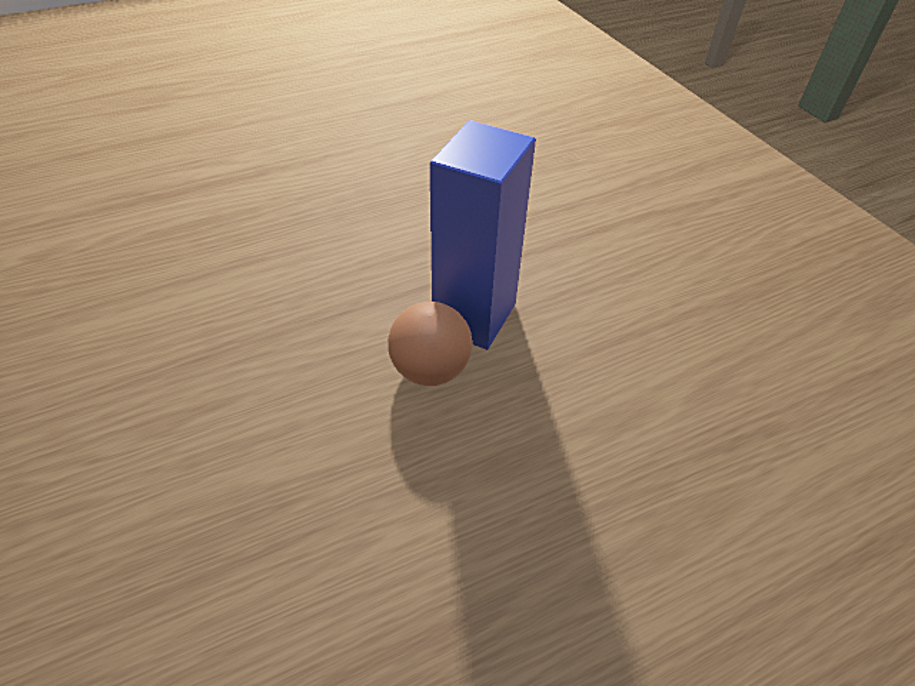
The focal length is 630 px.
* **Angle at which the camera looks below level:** 49 deg
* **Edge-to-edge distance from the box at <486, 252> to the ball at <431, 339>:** 5mm
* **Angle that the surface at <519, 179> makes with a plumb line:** 0 deg
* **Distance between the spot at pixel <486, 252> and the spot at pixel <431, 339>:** 49mm
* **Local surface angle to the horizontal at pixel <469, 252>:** 90 deg
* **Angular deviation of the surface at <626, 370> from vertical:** 90 deg
